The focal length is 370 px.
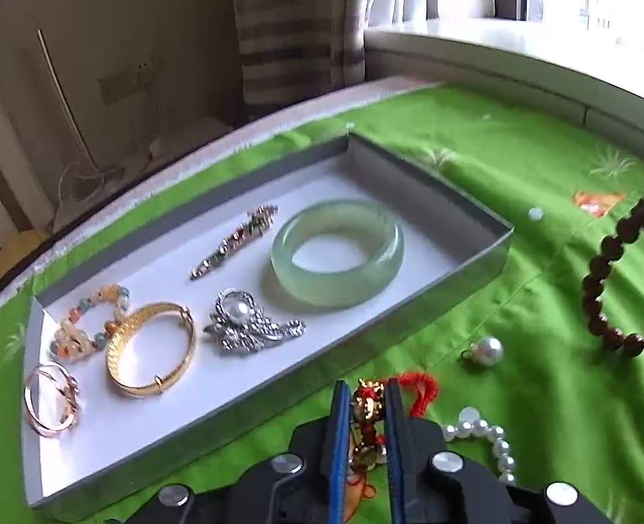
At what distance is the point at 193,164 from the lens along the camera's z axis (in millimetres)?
383

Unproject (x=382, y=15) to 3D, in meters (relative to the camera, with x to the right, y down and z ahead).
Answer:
(0.094, -0.460, 0.571)

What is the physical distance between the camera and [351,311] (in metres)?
0.196

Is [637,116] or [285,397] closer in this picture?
[285,397]

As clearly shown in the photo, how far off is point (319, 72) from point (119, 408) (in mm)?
744

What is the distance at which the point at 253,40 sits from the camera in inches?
27.18

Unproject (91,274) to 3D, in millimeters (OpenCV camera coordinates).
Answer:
(-178, 5, 244)

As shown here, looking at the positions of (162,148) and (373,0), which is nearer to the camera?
(373,0)

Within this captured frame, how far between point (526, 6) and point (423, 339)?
0.906 m

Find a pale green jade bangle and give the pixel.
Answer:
(337, 252)

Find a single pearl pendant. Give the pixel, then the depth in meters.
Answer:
(486, 351), 0.155 meters

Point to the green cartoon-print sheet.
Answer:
[549, 417]

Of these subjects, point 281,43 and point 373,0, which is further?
point 281,43

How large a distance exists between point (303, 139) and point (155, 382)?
0.281 metres

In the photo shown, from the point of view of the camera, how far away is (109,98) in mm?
811

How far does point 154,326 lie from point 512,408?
0.675 feet

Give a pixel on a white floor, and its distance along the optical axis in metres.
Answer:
(229, 371), 0.182 metres

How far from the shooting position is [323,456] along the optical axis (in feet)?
0.263

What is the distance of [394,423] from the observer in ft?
0.299

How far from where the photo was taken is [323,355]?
0.496 ft

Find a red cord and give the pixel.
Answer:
(420, 387)

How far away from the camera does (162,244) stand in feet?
0.860

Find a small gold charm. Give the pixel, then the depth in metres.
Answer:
(367, 400), 0.112 metres
